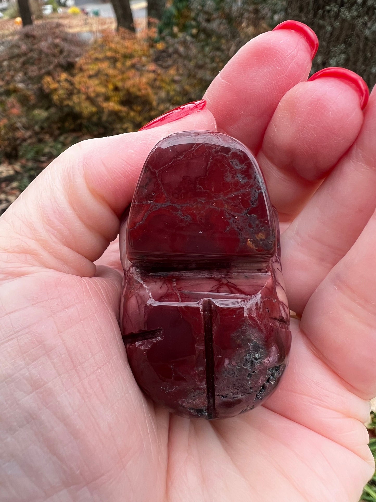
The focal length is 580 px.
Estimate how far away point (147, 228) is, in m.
0.121
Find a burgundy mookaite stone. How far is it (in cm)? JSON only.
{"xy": [202, 279], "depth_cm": 12.2}
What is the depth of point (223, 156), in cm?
12.0
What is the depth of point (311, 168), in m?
0.145
